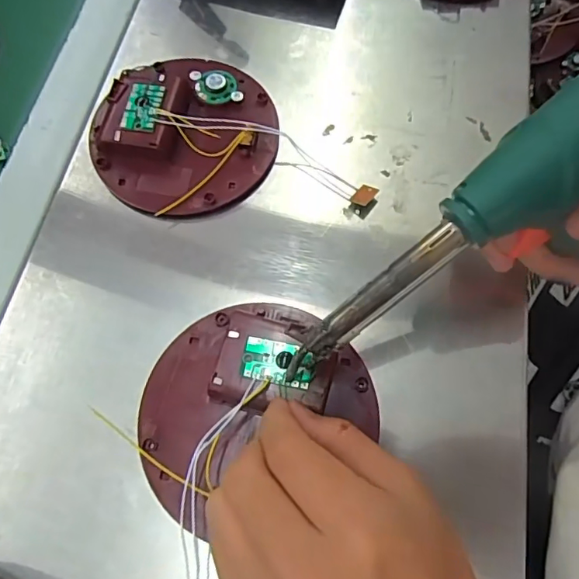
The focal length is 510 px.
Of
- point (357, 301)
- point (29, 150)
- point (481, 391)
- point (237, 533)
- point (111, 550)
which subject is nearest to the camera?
point (237, 533)

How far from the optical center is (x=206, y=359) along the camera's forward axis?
275 mm

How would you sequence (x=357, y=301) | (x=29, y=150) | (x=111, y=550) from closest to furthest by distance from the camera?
1. (x=357, y=301)
2. (x=111, y=550)
3. (x=29, y=150)

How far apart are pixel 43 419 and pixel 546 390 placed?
0.388 m

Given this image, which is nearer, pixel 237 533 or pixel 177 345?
pixel 237 533

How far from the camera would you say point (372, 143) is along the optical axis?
335 millimetres

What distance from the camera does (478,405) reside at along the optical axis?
586mm

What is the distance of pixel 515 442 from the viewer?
22.39 inches

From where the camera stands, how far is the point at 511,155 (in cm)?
20.9

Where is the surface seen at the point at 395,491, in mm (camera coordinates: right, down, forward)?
(43, 82, 209)

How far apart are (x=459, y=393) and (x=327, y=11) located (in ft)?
1.403

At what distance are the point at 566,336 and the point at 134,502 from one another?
376mm

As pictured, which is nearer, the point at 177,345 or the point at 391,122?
the point at 177,345

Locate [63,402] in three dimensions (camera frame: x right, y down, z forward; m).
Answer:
(-0.121, 0.060, 0.273)

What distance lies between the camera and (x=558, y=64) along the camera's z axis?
71.6cm

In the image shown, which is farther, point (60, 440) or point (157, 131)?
point (157, 131)

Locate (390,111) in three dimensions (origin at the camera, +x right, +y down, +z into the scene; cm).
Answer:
(6.9, -12.3, 34.3)

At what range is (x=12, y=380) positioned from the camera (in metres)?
0.276

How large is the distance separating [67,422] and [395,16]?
1.179 ft

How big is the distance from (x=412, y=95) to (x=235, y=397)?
24.0 centimetres

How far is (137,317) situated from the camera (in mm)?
289

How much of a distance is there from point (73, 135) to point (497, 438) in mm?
520

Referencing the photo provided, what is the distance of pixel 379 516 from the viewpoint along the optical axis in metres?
0.179
